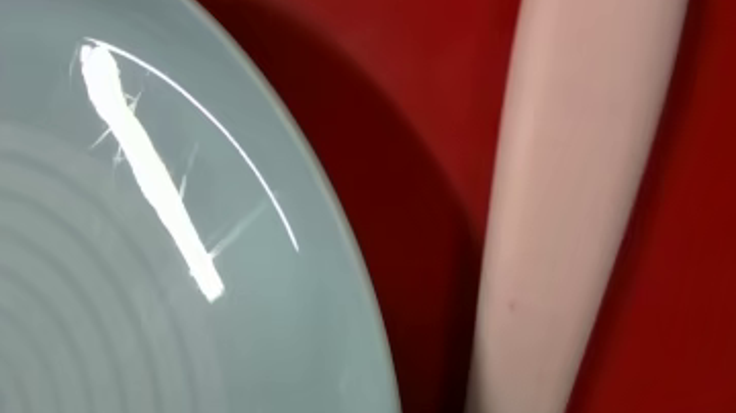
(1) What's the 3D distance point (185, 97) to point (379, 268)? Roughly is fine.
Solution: Close to 4 cm.
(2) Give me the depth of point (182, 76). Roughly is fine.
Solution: Close to 12 cm.
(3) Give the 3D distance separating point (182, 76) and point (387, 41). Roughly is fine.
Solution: Around 4 cm.
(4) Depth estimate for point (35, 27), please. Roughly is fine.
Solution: 12 cm.
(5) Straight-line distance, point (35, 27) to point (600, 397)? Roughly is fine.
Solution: Around 12 cm.
